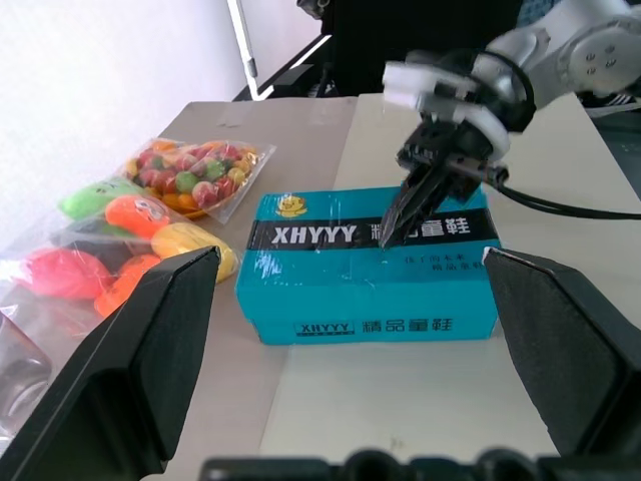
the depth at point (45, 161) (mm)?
612 mm
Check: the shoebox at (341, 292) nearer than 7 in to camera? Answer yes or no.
no
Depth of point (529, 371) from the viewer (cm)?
8.3 cm
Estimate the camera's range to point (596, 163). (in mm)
480 mm
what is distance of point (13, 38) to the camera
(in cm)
57.4 cm
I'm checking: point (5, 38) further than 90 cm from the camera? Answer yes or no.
no
